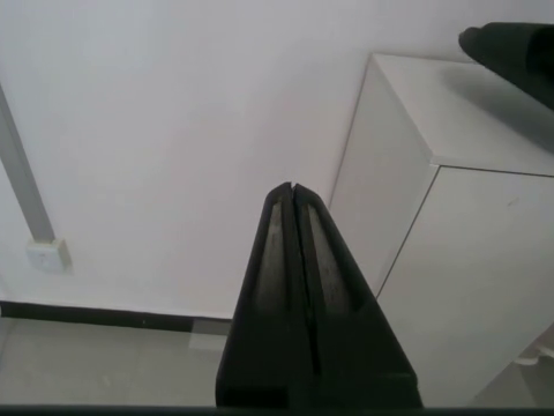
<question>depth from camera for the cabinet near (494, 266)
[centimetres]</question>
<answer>40.1cm, roughly.</answer>
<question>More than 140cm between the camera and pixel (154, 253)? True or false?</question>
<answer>False.</answer>
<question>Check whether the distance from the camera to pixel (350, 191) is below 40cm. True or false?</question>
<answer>False.</answer>
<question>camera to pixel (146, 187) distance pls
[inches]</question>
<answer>26.3in.</answer>
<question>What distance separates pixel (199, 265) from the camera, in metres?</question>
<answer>Approximately 0.799m.</answer>
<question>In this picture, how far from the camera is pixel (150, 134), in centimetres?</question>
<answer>Approximately 60.1cm.</answer>
